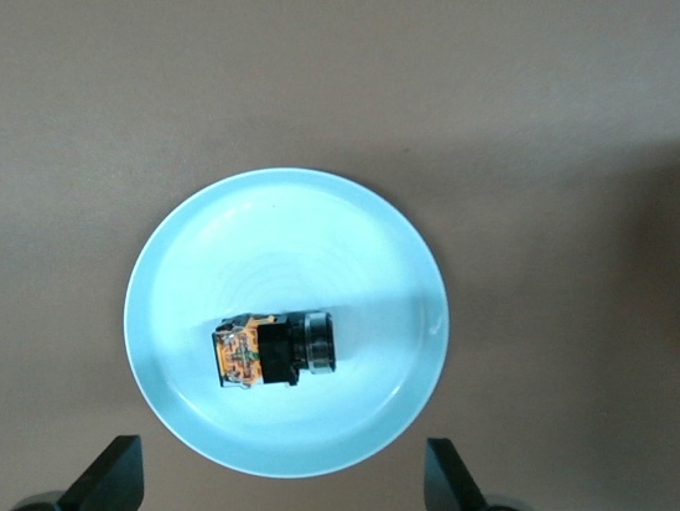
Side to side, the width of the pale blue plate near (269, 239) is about 18.5 centimeters.
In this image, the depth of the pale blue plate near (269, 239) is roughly 27.9 centimeters.
